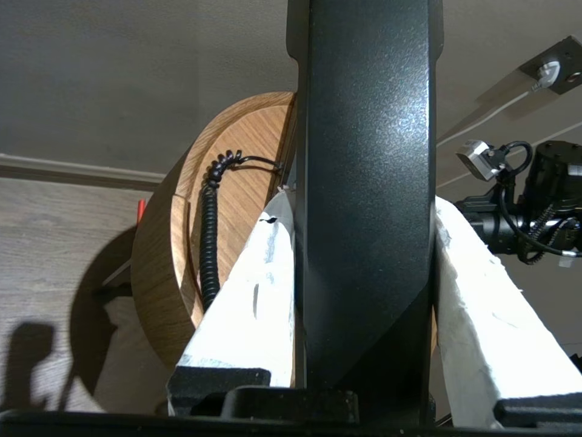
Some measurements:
How far is the surface at (561, 46) from where the picture was taken?
1: 123.1 centimeters
2: 60.3 centimeters
=> 2
Tell me the distance between the camera and the surface at (115, 130).
1: 143.4 centimeters
2: 67.2 centimeters
3: 98.2 centimeters
4: 46.0 centimeters
=> 2
What's the as-the-crow-flies distance from the surface at (115, 130) to the surface at (160, 20)?
1: 16.3 centimeters
2: 10.1 centimeters
3: 26.2 centimeters
4: 42.1 centimeters
=> 3
How far off is the surface at (475, 72) from whoever took this picture?
1: 67.4 centimeters
2: 139.2 centimeters
3: 287.2 centimeters
=> 1
